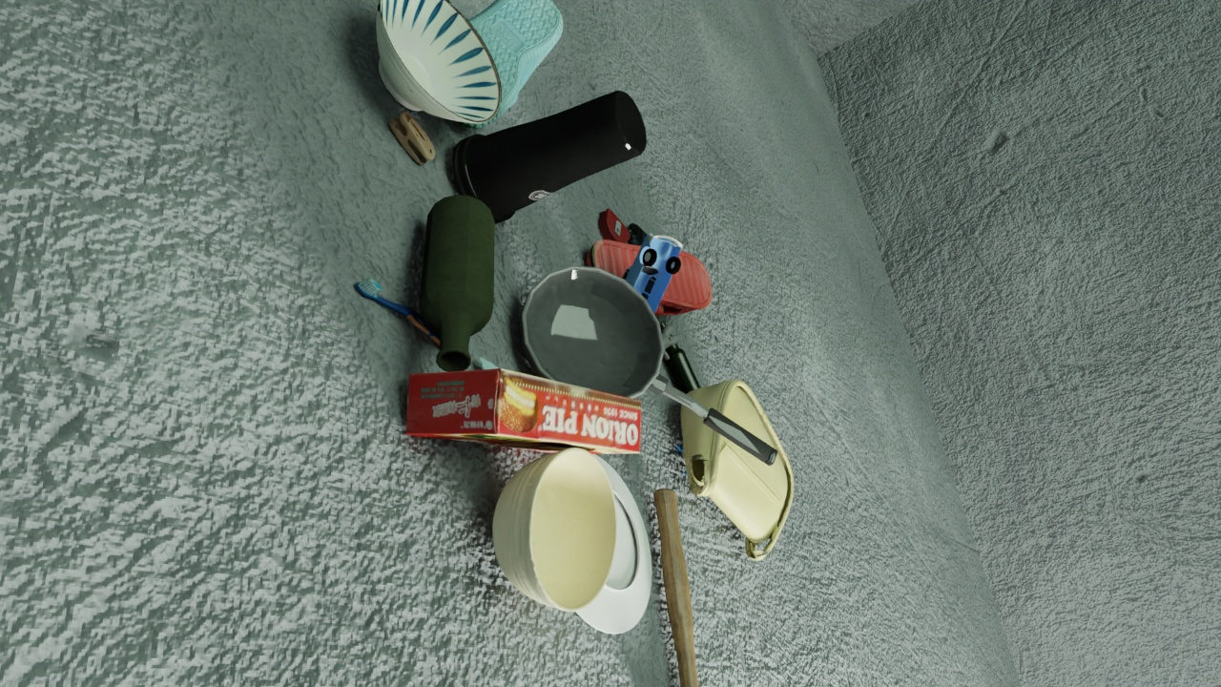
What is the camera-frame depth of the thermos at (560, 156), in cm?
99.6
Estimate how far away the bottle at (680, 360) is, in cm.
129.5
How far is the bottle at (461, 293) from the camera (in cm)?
86.1
